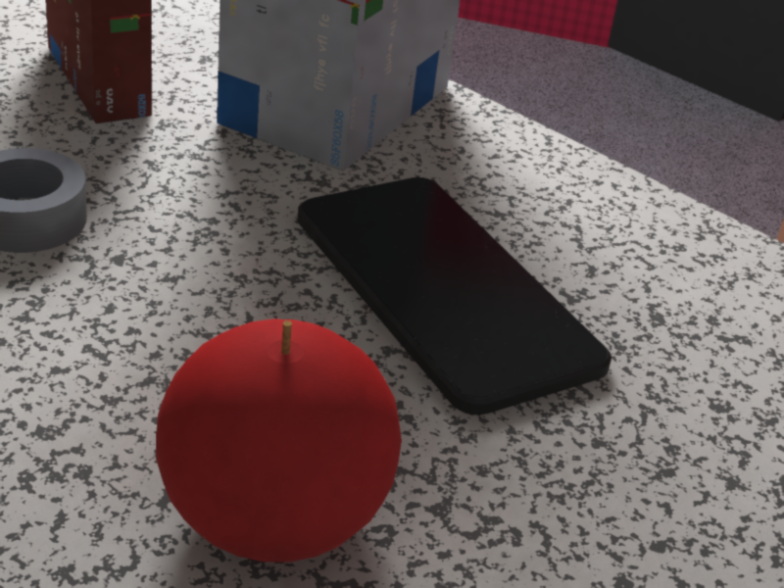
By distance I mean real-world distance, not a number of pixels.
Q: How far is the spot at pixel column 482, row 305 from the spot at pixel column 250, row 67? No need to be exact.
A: 17 centimetres
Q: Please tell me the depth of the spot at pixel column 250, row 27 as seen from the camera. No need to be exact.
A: 56 centimetres
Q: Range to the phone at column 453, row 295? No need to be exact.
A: 50 centimetres
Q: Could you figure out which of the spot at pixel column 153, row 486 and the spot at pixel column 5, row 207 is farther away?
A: the spot at pixel column 5, row 207
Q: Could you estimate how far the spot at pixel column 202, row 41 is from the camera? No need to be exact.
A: 67 centimetres
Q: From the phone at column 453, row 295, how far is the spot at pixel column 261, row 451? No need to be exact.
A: 17 centimetres
